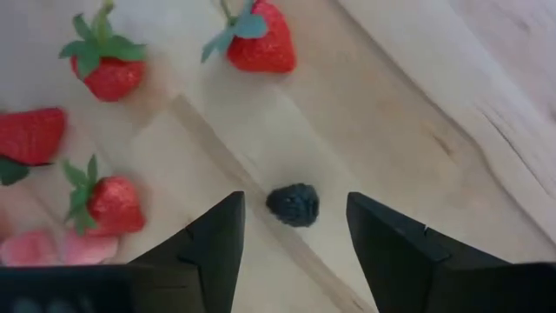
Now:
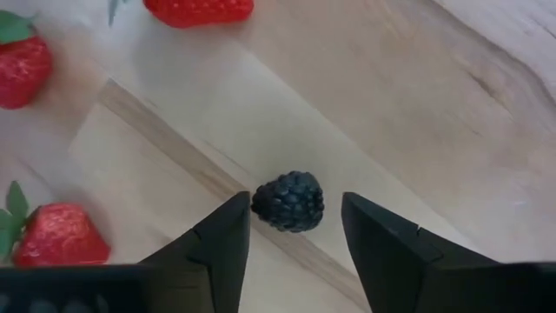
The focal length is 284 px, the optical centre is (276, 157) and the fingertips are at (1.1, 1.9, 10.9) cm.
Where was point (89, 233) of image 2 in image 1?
[136, 204]
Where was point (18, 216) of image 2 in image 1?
[92, 180]
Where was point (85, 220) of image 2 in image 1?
[135, 194]
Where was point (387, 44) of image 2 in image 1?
[381, 106]
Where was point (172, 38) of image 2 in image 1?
[235, 77]
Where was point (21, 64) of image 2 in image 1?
[130, 75]
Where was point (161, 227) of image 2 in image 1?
[189, 209]
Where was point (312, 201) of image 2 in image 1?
[312, 205]
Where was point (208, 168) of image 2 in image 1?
[238, 170]
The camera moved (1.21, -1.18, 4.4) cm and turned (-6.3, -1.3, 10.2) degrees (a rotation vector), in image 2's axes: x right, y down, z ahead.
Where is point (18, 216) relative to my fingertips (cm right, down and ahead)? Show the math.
Same point in image 1: (92, 180)
Lens distortion: small
Corrected for the turn = (92, 180) rotated by (6.3, 1.3, -10.2) degrees = (107, 180)
Disparity in x = 107 - 18 = 89 px
Pixels from centre = 107 - 276 = -169 px
Depth = (focal length × move right - pixels from centre × move ahead) / disparity = (284 × 1.21 - (-169) × 4.4) / 89 = (343.64 - (-743.6)) / 89 = 1087.24 / 89 = 12.2 cm
Right of the camera = (x - centre x) × depth / focal length = (18 - 276) × 12.2 / 284 = -11.1 cm
Down from the camera = (y - centre y) × depth / focal length = (216 - 157) × 12.2 / 284 = 2.5 cm
From the fingertips = (right, down, depth) - fingertips = (-11.1, 2.5, 12.2) - (1.1, 1.9, 10.9) = (-12.2, 0.6, 1.3) cm
If I closed now, would that point be between the fingertips? no
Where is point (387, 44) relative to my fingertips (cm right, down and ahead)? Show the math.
Same point in image 1: (381, 106)
Lens distortion: small
Corrected for the turn = (381, 106) rotated by (6.3, 1.3, -10.2) degrees = (378, 53)
Disparity in x = 378 - 387 = -9 px, too small to triangulate
Depth ≈ 11.3 cm
Right of the camera = (x - centre x) × depth / focal length = (387 - 276) × 11.3 / 284 = 4.4 cm
Down from the camera = (y - centre y) × depth / focal length = (44 - 157) × 11.3 / 284 = -4.5 cm
From the fingertips = (right, down, depth) - fingertips = (4.4, -4.5, 11.3) - (1.1, 1.9, 10.9) = (3.3, -6.4, 0.4) cm
If I closed now, would that point be between the fingertips? no
